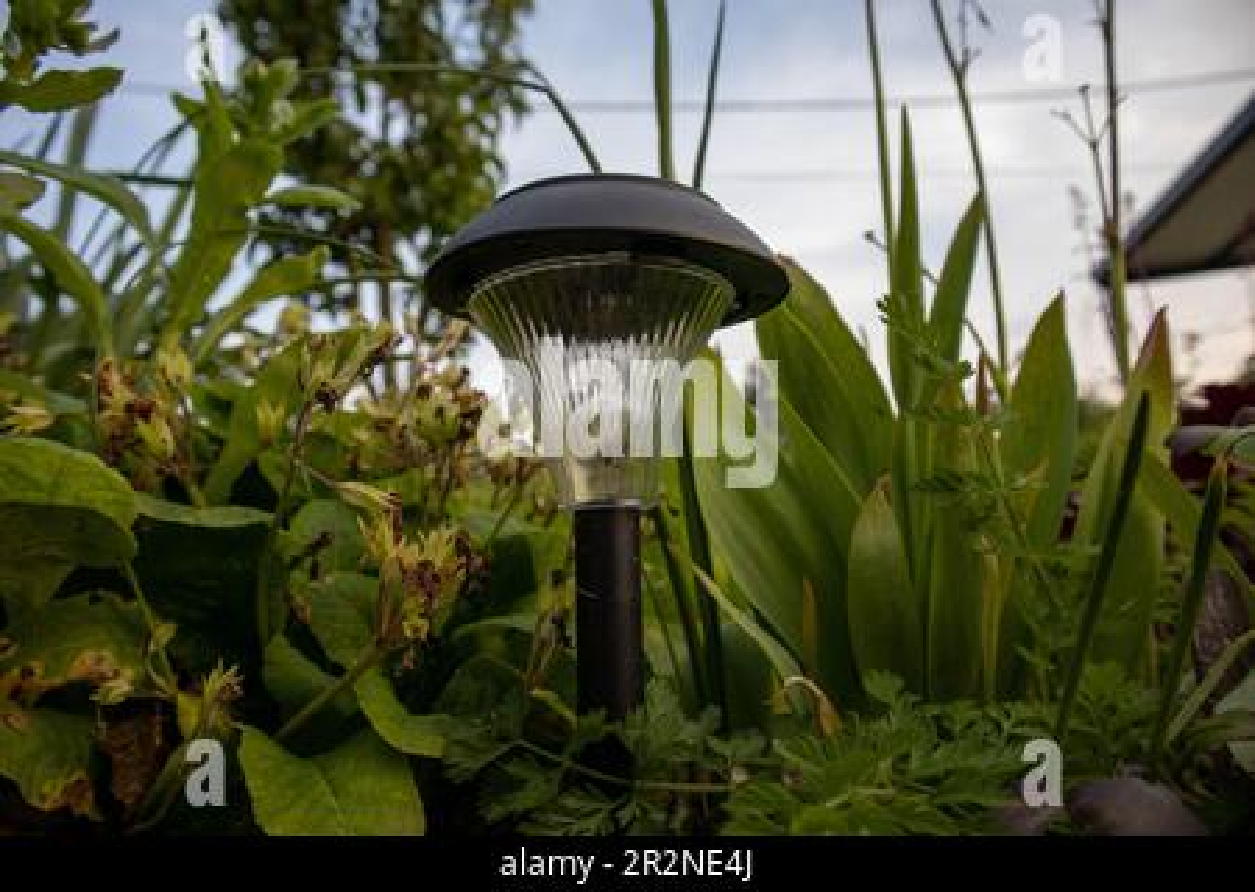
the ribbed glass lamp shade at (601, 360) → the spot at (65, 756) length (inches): 9.0
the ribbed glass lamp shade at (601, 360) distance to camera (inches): 18.0
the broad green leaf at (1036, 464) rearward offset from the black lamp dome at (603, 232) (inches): 5.6
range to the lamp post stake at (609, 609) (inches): 17.3
